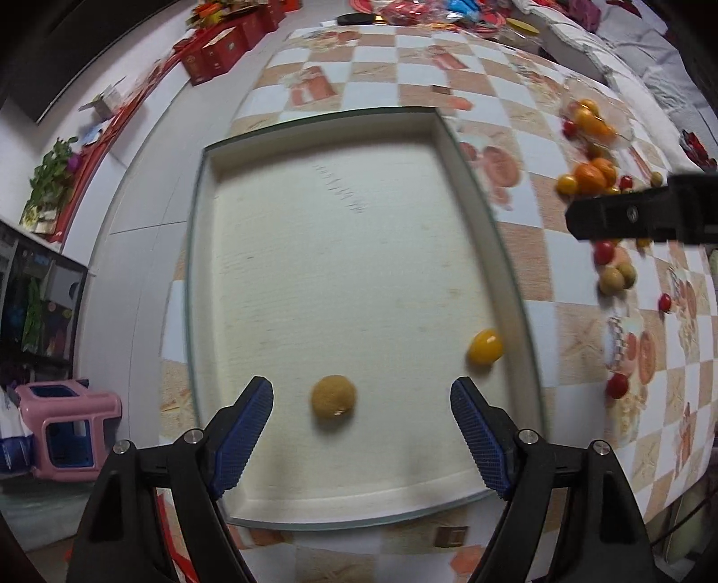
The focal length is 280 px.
[request] Set the gripper width for the brownish-yellow fruit @ [335, 393]: how wide is it in inches?
[reply] 1.1 inches, roughly.
[request] Which object lies further away from the lens, the tray or the brownish-yellow fruit @ [335, 393]?
[reply] Farther: the tray
[request] Could you tell me how far apart the brownish-yellow fruit @ [335, 393] and the tray @ [345, 241] really are in inches?
[reply] Somewhere around 4.1 inches.
